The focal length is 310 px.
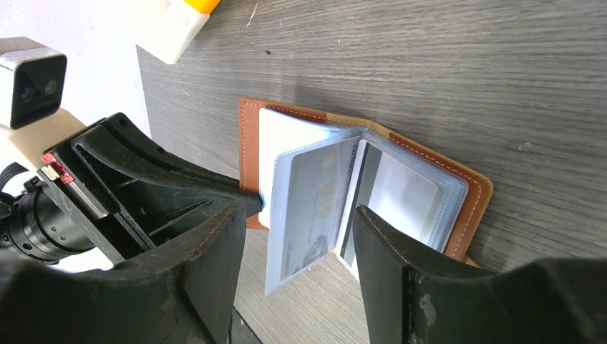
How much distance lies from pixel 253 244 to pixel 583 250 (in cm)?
28.8

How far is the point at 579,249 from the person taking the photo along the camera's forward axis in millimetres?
115

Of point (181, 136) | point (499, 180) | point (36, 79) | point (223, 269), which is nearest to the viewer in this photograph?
point (223, 269)

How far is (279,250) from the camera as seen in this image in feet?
0.579

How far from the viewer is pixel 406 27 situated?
14.9 cm

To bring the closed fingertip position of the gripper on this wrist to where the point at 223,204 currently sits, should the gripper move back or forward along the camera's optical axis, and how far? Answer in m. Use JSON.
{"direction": "forward", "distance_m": 0.071}

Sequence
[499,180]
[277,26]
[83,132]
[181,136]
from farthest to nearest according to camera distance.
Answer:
[181,136], [277,26], [83,132], [499,180]

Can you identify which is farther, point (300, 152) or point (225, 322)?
point (300, 152)

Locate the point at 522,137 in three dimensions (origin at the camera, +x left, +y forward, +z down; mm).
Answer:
(-86, 121, -14)

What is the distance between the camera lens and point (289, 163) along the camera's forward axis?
5.98 inches

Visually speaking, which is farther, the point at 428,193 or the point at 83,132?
the point at 83,132

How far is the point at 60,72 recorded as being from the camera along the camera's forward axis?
197 millimetres

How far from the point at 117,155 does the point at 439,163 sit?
0.188m

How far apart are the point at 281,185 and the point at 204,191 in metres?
0.081

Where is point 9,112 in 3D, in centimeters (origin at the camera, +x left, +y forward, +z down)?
(16.6, 17.2, -3.4)

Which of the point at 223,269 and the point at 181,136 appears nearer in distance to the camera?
the point at 223,269

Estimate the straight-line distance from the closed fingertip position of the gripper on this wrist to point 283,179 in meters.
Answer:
0.016

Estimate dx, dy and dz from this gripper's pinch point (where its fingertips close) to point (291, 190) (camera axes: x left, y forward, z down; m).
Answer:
(0.004, 0.011, -0.008)

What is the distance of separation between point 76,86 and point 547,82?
71.2 cm

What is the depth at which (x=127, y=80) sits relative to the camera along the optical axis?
62.7 centimetres

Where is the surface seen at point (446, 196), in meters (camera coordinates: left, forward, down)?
(-0.060, 0.130, 0.010)

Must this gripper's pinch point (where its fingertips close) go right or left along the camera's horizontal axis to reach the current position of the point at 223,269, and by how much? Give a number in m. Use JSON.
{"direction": "left", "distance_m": 0.025}

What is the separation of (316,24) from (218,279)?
6.48 inches

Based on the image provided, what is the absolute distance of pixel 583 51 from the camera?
0.336 feet

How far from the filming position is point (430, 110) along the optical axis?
5.87 inches

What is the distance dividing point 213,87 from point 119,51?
0.405m

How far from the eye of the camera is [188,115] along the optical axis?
0.419m
